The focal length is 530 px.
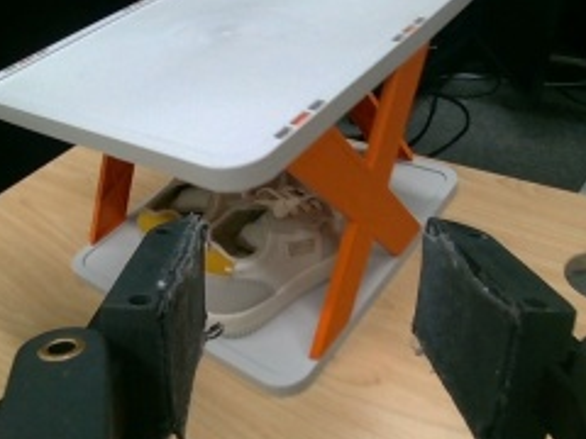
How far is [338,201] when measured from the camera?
293 millimetres

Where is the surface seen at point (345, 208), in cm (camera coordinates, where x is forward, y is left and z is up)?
(30.1, -2.9, 0.6)

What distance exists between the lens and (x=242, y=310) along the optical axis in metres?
0.340

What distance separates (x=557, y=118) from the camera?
1.689 m

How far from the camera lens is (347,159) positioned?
0.955ft

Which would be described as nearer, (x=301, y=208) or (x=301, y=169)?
(x=301, y=169)

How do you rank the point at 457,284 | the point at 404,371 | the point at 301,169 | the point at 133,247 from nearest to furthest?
the point at 457,284
the point at 301,169
the point at 404,371
the point at 133,247

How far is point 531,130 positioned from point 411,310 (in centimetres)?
147.9

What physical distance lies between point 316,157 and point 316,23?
0.388 feet

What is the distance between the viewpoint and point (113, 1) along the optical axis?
0.963 metres

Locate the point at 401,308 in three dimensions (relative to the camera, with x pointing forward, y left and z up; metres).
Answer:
(0.370, -0.075, -0.062)

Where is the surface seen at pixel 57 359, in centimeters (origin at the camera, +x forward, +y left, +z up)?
(6.5, 3.0, -1.8)

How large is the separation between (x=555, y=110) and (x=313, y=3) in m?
1.589

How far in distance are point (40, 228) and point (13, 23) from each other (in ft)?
1.657

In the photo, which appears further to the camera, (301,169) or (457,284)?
(301,169)

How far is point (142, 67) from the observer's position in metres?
0.329

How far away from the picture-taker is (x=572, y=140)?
158.9 centimetres

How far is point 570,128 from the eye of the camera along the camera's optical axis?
1640 millimetres

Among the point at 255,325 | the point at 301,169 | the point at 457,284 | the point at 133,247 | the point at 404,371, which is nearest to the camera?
the point at 457,284

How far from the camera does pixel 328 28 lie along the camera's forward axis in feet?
1.091

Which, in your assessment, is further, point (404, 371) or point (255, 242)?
point (255, 242)

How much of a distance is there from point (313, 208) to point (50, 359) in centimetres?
30.7

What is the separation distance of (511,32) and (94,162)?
128.5 cm
